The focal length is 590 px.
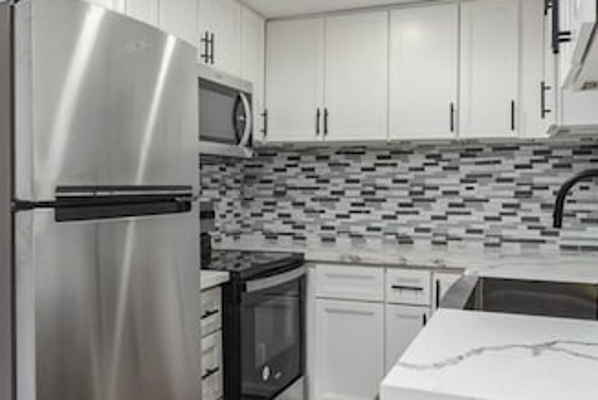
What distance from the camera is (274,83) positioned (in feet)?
10.9

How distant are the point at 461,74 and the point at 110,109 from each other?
202 centimetres

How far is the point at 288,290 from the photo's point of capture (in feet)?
9.46

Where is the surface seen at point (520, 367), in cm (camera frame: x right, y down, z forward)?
(37, 28, 102)

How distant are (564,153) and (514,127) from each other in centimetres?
43

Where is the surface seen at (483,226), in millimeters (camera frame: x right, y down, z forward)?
(1019, 144, 3307)

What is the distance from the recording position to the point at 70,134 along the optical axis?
1.39 metres

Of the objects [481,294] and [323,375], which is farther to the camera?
[323,375]

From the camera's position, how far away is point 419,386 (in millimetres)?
918

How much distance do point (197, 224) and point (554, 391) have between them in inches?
50.7

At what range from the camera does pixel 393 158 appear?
3.46 metres

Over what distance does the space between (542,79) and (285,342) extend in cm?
177

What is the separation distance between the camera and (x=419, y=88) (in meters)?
3.07

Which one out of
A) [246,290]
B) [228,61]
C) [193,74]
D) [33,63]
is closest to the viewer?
[33,63]

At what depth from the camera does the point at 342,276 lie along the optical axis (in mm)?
3011

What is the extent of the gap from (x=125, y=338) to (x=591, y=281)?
4.91 ft

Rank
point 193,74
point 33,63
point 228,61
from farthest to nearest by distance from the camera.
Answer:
point 228,61 > point 193,74 > point 33,63

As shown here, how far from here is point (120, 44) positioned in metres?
1.55

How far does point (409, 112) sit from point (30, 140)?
2174 millimetres

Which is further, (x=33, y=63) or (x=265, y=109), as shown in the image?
(x=265, y=109)

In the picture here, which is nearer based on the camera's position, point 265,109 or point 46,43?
point 46,43

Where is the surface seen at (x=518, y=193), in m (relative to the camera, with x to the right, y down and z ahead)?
(1.19, -0.04, 3.24)

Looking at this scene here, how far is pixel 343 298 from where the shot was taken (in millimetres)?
3013
